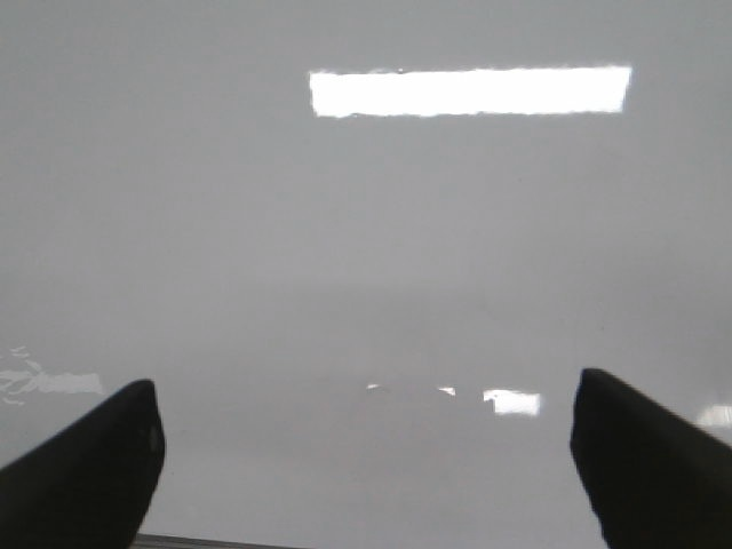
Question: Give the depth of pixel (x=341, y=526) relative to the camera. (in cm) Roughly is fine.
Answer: Approximately 31 cm

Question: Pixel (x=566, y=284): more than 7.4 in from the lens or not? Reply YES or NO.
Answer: YES

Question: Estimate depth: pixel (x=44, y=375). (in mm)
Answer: Approximately 331 mm

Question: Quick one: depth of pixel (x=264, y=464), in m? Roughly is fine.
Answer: Approximately 0.31 m

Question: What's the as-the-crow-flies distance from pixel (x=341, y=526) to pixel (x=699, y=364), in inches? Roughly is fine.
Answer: Approximately 8 in

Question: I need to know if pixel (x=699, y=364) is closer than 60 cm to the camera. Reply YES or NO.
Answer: YES

